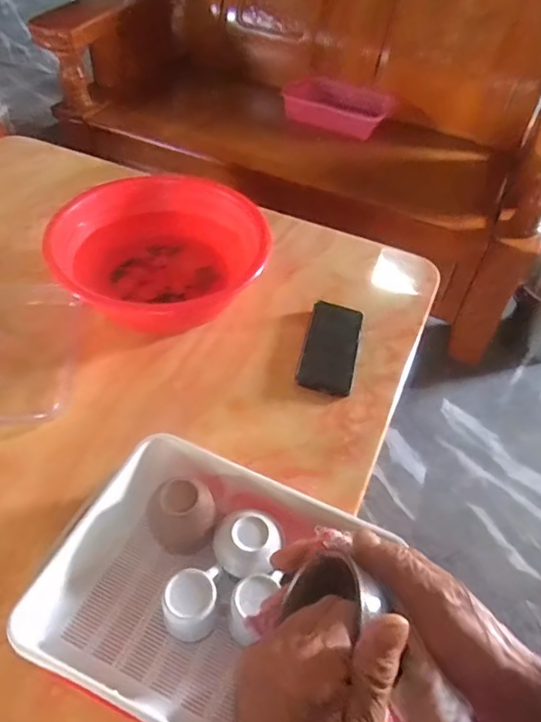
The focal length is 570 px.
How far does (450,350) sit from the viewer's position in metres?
1.66

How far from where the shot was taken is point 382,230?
1419 millimetres

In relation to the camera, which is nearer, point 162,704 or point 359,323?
point 162,704

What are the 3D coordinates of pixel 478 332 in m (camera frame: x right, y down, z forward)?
(0.608, -0.083, 1.659)

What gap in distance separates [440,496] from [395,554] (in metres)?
1.08

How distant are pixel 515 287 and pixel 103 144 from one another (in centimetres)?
121.6

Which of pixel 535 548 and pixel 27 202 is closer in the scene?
pixel 27 202

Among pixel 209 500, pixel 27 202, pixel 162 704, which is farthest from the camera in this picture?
pixel 27 202

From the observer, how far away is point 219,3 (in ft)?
5.69

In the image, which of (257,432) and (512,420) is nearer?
(257,432)

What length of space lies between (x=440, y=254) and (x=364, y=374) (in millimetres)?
766

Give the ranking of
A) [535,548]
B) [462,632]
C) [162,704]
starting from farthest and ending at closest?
[535,548] > [162,704] > [462,632]

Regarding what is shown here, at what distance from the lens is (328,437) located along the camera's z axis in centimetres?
68.5

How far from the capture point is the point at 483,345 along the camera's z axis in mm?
1671

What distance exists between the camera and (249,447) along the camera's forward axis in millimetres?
670

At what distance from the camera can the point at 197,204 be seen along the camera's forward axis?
2.753ft

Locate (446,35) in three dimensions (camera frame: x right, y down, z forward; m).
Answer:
(0.524, -0.970, 1.686)

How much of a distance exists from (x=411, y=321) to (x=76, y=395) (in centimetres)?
49.2

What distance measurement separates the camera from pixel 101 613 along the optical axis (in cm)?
53.8

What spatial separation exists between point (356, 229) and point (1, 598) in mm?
1169

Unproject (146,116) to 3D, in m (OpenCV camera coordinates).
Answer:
(-0.364, -0.717, 1.660)

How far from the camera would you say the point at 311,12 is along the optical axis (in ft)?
5.40

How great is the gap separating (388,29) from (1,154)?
4.165 feet
